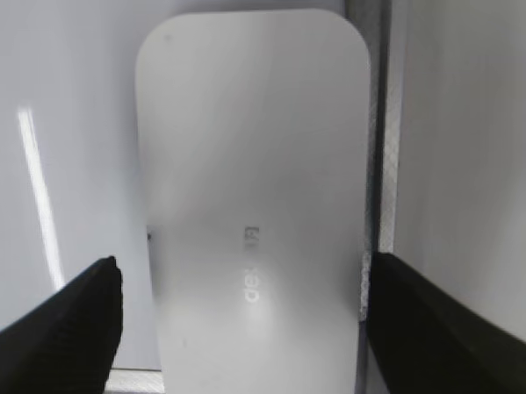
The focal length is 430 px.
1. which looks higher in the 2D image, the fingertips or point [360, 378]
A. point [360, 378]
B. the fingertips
B. the fingertips
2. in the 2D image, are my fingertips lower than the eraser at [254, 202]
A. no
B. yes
B. yes
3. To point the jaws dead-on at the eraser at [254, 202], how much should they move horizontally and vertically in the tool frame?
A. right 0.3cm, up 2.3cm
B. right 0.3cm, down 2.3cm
A. right 0.3cm, up 2.3cm
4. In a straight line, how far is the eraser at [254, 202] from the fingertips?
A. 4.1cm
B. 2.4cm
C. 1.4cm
B. 2.4cm
